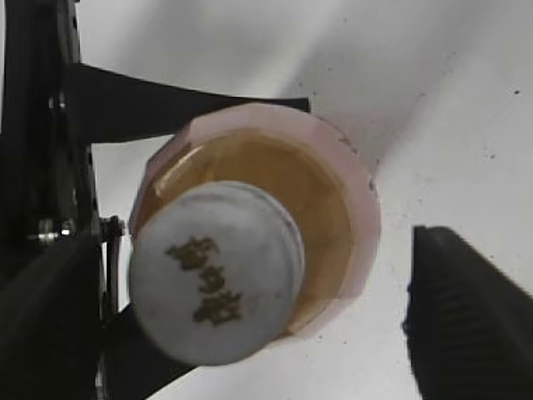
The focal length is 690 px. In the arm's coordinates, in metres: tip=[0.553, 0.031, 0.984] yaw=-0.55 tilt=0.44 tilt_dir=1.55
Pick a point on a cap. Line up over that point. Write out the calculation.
Cap: at (215, 292)
Spot straight below the gripper: (256, 283)
Error right in the image: about -0.005 m
Error up in the image: about 0.000 m
Image right, in the arm's axes = (cos(yaw), sin(yaw)) = (cos(-0.55), sin(-0.55)) = (0.853, -0.523)
Image up, in the arm's axes = (-sin(yaw), cos(yaw)) = (0.523, 0.853)
Move = error right * image right + error up * image up = -0.005 * (0.853, -0.523) + 0.000 * (0.523, 0.853) = (-0.004, 0.003) m
New position = tip + move = (0.553, 0.031) + (-0.004, 0.003) = (0.549, 0.034) m
Length of the move = sqrt((-0.004)^2 + 0.003^2) = 0.005 m
Lined up to begin with (within 0.02 m)? 0.005 < 0.02, so yes
